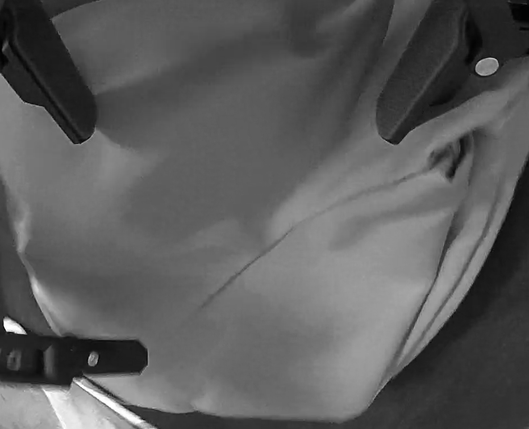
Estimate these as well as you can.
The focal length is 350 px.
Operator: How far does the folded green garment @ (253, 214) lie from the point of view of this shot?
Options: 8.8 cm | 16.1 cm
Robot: 16.1 cm
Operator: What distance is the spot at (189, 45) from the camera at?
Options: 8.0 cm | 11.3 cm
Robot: 11.3 cm
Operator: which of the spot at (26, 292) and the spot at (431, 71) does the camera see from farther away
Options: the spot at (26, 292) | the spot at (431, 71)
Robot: the spot at (26, 292)
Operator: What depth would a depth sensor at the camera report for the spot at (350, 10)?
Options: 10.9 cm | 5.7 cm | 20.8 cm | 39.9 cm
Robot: 10.9 cm
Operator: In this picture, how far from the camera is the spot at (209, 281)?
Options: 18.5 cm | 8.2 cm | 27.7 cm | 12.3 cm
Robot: 18.5 cm
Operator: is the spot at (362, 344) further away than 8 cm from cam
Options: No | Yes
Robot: Yes
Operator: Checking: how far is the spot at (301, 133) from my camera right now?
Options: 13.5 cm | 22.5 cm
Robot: 13.5 cm
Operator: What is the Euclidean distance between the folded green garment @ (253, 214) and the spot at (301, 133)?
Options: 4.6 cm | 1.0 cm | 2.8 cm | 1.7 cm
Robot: 4.6 cm
